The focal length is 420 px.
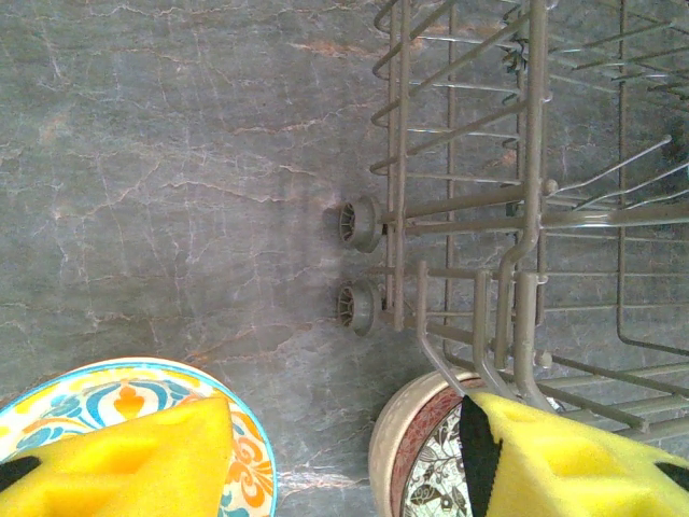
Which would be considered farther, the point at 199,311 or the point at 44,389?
the point at 199,311

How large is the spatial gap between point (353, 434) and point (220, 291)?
12.9 cm

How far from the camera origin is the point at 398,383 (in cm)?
29.3

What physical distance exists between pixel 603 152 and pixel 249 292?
33.6cm

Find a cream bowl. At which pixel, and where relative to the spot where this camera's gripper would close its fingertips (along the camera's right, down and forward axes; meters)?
(415,432), offset (0.038, 0.054, 0.122)

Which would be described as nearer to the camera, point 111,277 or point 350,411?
point 111,277

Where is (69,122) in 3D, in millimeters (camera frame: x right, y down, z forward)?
(-142, -72, 220)

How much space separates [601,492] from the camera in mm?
57

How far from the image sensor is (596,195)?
0.37 meters

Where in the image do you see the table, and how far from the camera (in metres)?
[163,162], 0.237 metres

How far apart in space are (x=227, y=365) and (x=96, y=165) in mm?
132

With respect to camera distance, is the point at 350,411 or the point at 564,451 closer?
the point at 564,451

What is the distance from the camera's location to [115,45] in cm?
22.9

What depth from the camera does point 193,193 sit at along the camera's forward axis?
0.24 meters

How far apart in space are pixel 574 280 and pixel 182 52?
1.125ft

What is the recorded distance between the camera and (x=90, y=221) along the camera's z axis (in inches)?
8.80

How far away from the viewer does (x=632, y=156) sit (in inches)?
15.14

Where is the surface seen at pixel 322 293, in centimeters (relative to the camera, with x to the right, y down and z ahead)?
(-1.1, 2.2, 27.3)

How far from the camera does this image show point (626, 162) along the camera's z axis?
0.38 m

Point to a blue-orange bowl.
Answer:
(65, 404)
